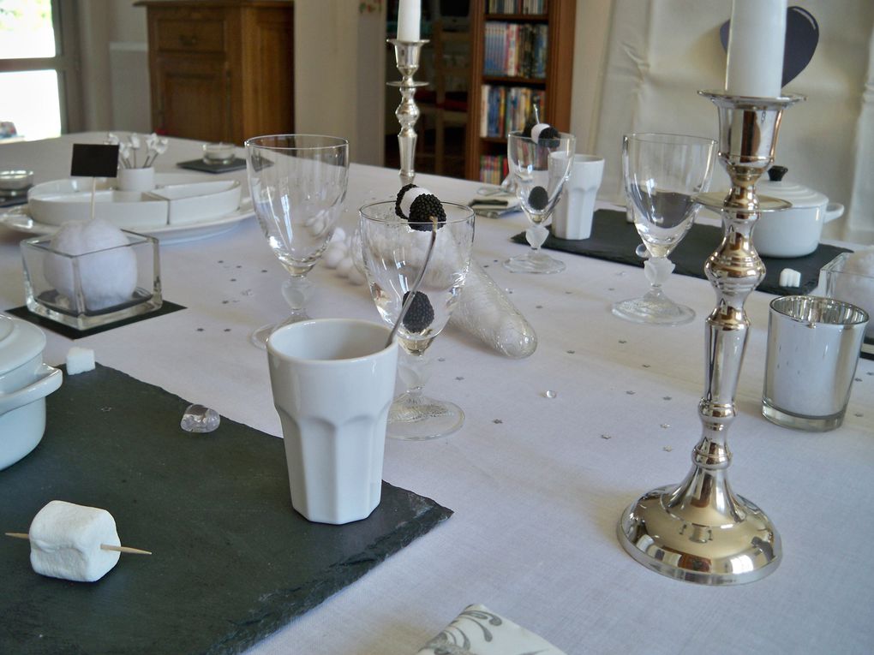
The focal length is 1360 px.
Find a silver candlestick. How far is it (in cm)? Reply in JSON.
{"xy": [704, 492], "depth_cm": 71.5}
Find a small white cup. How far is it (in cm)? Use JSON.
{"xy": [334, 413], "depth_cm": 67.9}
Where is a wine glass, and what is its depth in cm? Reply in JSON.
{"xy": [427, 302], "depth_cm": 80.5}
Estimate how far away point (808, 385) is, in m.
0.833
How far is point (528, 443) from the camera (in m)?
0.817
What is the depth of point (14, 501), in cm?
71.9
